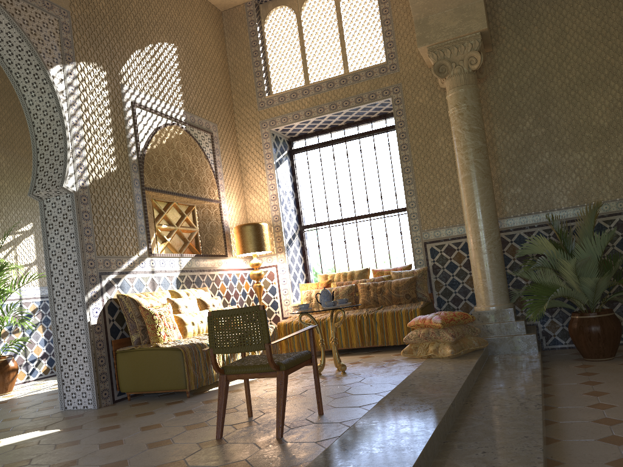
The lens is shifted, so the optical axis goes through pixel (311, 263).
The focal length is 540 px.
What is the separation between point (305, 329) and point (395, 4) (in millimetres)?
8318

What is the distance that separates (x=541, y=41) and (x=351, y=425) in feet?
27.6

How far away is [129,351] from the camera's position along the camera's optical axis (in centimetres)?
782

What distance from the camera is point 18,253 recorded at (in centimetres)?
1255

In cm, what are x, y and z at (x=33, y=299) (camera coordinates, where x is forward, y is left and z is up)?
(1275, 658, -85)

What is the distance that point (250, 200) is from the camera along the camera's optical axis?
40.3ft

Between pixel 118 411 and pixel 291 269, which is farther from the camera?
pixel 291 269

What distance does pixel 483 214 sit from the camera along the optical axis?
31.0ft

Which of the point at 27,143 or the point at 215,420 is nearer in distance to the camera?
the point at 215,420

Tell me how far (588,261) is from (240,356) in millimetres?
5504

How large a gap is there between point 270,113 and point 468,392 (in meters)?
7.99

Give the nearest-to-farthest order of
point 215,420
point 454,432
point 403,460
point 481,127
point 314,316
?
point 403,460 < point 454,432 < point 215,420 < point 481,127 < point 314,316

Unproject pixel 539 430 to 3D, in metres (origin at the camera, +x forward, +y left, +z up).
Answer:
(4.71, -1.99, -1.46)

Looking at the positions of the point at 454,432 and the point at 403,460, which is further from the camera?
the point at 454,432

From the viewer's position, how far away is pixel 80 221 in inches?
306

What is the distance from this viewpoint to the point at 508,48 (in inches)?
399

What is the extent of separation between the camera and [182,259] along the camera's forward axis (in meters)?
9.87

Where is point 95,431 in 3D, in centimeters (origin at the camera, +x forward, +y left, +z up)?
(613, 245, -191)

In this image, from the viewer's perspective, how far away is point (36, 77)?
302 inches

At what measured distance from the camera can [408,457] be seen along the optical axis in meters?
3.89

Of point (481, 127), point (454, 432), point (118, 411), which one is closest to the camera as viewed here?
point (454, 432)

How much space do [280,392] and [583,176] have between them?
749 centimetres

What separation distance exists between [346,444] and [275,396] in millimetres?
2586
